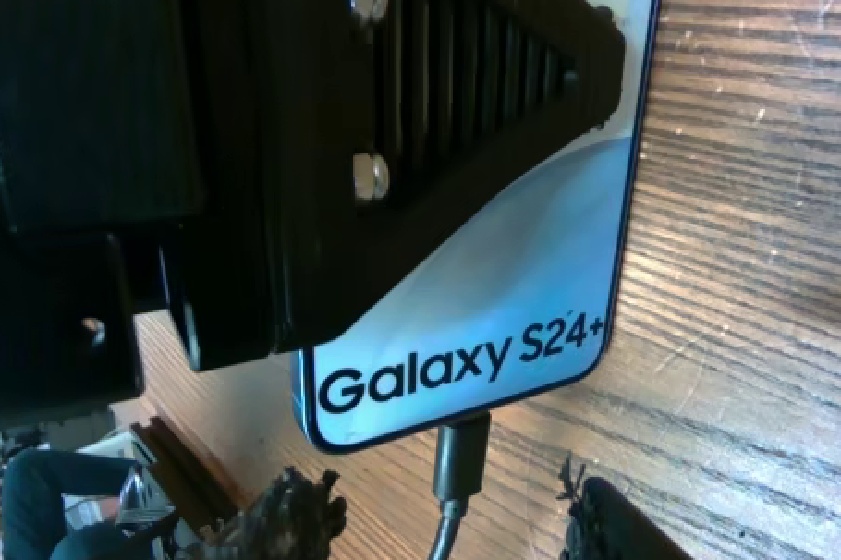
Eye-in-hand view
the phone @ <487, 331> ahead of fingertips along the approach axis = 4 cm
